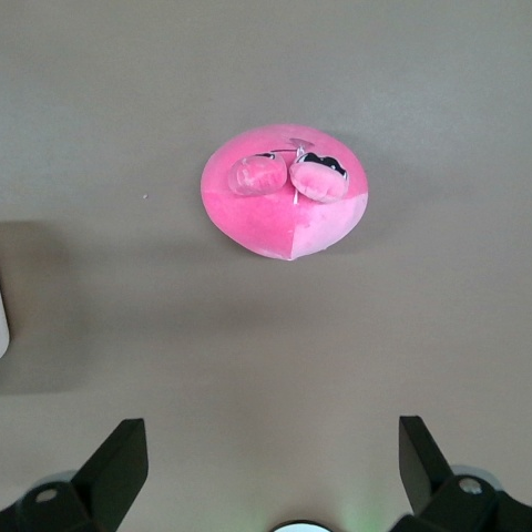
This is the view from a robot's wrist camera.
Seen from my wrist camera, is the toy near (283, 187) above or below my line, and how far? A rough figure will do.
Answer: 0.11 meters up
Would the toy near (283, 187) remain out ahead of the end effector after it moves 0.41 meters forward?
Answer: no
